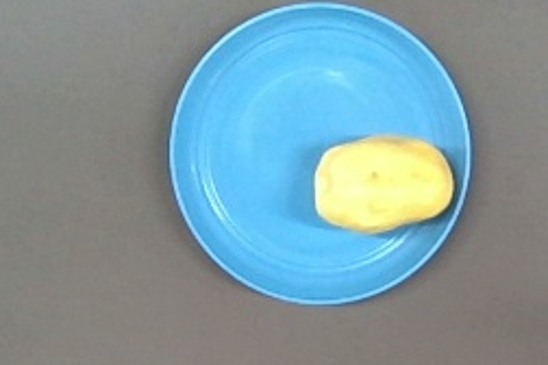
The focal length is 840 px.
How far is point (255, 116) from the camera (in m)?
0.571
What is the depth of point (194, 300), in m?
0.608
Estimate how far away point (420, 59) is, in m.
0.555
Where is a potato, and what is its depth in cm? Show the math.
Pixel: (383, 185)
Edge pixels: (316, 199), (451, 165)
Apparent size = √((451 − 316)² + (199 − 165)²) = 139 px
True size ≈ 9.1 cm
Distance = focal length × true size / apparent size = 840 × 9.1 / 139 = 55.0 cm
